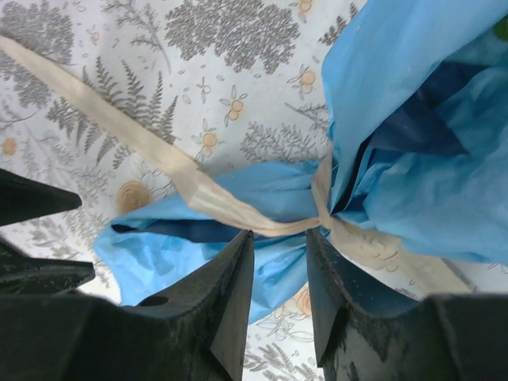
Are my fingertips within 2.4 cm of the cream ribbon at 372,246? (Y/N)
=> N.
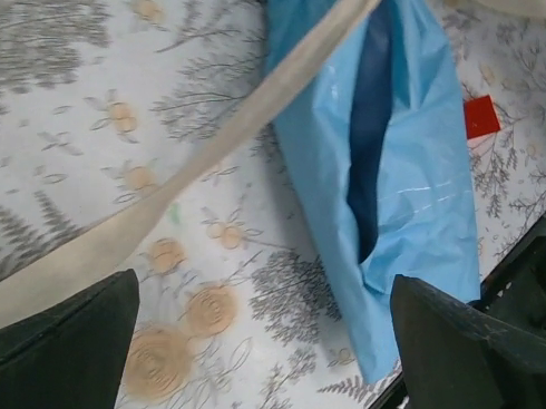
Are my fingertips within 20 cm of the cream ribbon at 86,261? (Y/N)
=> Y.
